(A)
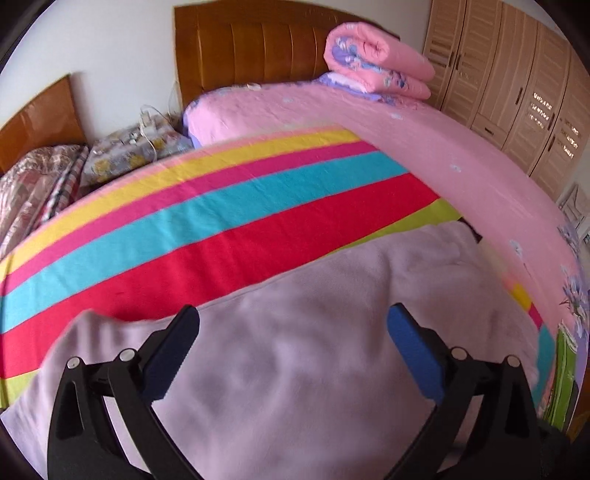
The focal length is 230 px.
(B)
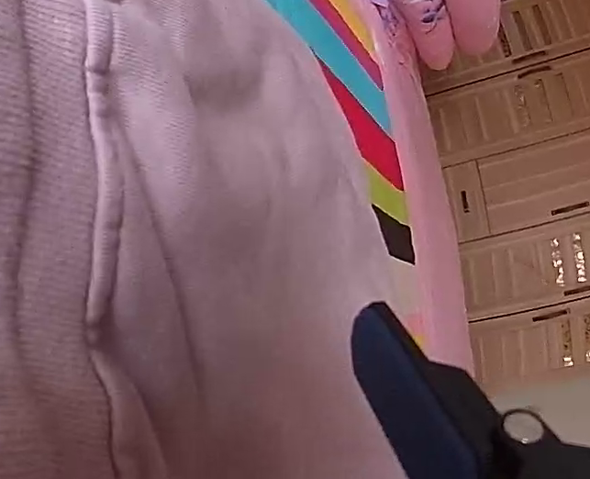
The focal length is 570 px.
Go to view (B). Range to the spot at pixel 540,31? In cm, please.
266.1 cm from the camera.

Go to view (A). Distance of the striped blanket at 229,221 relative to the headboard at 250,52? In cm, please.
It's about 120.5 cm.

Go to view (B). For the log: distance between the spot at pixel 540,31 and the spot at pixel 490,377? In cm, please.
The distance is about 173.9 cm.

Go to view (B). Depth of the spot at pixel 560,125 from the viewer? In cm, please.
I'd estimate 260.4 cm.

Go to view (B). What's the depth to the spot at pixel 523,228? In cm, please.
Roughly 267.3 cm.

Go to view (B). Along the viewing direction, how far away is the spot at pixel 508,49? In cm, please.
Approximately 273.8 cm.

